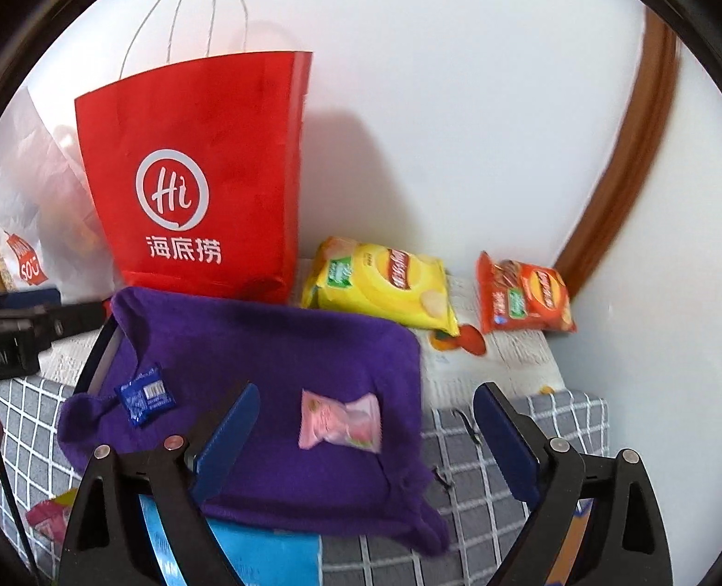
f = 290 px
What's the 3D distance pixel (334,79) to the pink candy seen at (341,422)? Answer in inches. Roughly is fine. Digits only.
14
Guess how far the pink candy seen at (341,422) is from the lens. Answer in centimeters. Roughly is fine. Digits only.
23
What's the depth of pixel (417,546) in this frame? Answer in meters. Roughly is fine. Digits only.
0.16
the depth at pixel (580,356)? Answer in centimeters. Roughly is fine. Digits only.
41
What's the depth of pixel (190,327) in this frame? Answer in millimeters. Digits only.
277
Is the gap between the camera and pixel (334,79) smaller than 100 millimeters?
No
